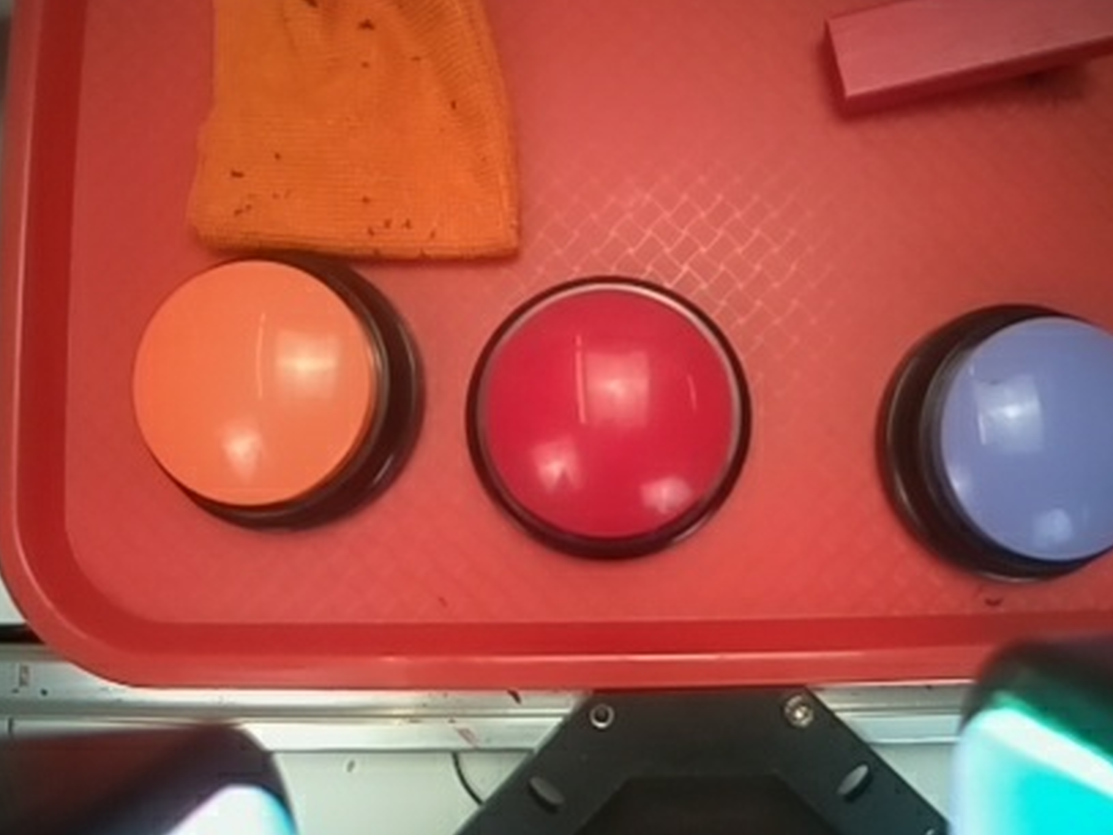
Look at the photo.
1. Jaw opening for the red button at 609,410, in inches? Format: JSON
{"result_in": 3.2}
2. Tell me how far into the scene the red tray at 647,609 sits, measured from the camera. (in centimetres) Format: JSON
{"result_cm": 29.4}
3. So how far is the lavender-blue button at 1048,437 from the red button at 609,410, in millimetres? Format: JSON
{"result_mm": 128}
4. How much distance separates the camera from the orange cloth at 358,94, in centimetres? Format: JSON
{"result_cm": 29.3}
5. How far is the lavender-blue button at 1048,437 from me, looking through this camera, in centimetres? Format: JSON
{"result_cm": 26.0}
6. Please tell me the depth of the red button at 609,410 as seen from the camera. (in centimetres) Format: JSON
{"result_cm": 26.0}
